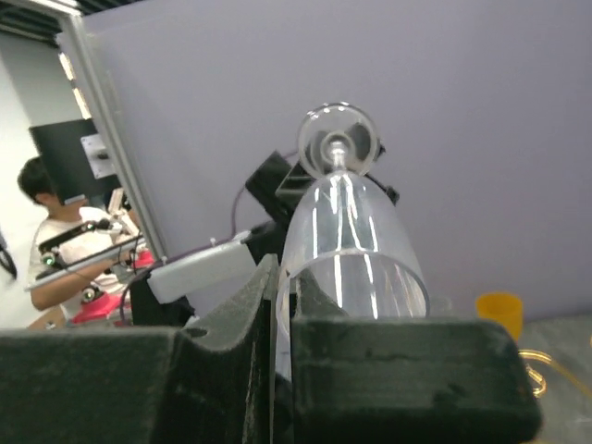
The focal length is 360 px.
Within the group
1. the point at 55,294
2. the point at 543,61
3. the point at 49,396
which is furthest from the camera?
the point at 55,294

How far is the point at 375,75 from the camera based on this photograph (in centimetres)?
76.4

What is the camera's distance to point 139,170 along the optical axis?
86.0 cm

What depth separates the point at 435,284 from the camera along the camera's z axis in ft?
2.930

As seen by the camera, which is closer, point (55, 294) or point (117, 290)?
point (55, 294)

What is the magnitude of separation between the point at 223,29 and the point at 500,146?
648mm

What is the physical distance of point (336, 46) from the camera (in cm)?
75.5

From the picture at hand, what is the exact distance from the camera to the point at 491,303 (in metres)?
0.743

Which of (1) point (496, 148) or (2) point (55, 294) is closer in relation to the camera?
(1) point (496, 148)

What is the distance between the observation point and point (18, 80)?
125.29 inches

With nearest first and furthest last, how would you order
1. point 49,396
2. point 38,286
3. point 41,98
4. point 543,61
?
1. point 49,396
2. point 543,61
3. point 38,286
4. point 41,98

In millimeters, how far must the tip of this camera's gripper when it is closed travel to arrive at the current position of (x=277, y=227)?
379

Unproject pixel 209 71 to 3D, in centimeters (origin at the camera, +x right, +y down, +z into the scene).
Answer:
(-20.4, -32.2, 78.8)

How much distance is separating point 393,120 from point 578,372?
628mm

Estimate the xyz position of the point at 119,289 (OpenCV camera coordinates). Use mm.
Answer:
(-765, 291, 1510)

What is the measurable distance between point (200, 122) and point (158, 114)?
9.8 centimetres

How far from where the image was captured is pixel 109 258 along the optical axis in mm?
1078

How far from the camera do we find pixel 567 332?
0.819 meters

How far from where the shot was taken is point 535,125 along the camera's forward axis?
770mm

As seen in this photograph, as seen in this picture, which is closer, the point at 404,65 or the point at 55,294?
the point at 404,65

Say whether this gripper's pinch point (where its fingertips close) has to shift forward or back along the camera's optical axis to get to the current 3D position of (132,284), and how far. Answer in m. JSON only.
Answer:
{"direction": "forward", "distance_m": 0.416}

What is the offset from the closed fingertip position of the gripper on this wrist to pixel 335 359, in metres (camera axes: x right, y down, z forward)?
(0.006, -0.004, -0.115)

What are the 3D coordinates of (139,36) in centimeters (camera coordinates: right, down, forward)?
(-35.4, -39.5, 77.7)

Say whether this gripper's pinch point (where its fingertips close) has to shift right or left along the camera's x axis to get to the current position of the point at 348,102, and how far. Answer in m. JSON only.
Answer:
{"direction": "right", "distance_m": 0.101}

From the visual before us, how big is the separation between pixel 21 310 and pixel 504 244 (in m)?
3.428

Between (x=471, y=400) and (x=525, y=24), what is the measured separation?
904 millimetres

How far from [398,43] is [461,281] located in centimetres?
56.8
